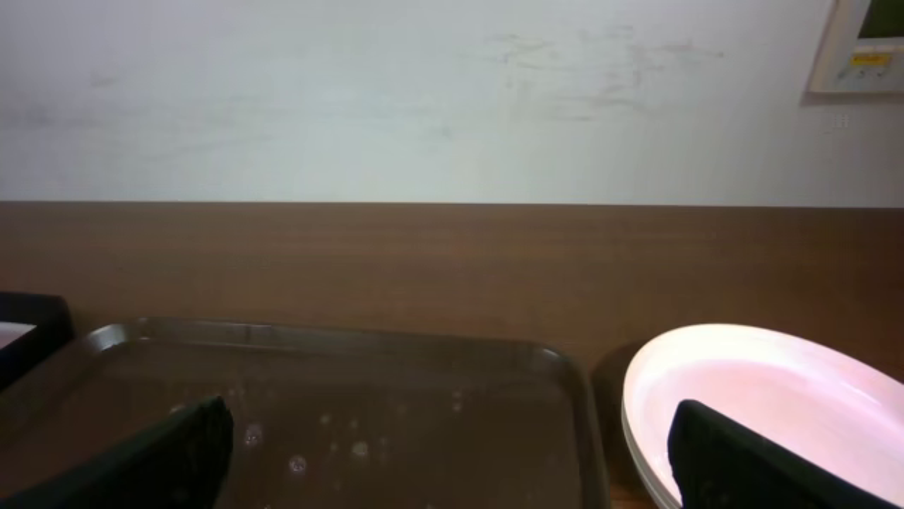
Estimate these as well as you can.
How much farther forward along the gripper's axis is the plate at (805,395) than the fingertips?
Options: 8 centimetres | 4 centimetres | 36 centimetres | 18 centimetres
18 centimetres
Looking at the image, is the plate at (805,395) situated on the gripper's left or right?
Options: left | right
right
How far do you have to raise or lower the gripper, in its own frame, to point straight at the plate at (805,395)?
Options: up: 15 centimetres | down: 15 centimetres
down: 15 centimetres
